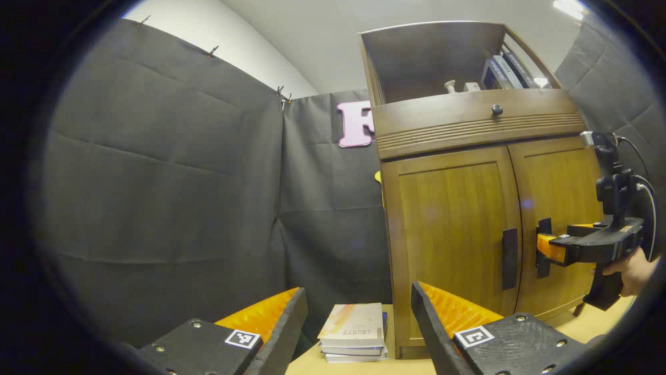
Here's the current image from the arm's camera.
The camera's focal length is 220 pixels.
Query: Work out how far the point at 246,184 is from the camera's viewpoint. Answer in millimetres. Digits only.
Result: 959
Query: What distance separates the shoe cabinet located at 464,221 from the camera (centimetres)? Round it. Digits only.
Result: 38
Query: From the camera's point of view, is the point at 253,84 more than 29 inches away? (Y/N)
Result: Y.
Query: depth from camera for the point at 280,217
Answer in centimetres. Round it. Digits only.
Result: 112
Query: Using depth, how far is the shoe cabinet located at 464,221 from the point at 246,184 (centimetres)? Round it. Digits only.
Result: 90
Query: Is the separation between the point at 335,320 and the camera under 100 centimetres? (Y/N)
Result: Y.
